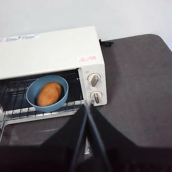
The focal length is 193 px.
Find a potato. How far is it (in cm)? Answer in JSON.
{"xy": [50, 93], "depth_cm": 54.7}
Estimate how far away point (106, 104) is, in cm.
66.2
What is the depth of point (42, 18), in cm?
83.5
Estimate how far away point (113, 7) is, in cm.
84.4
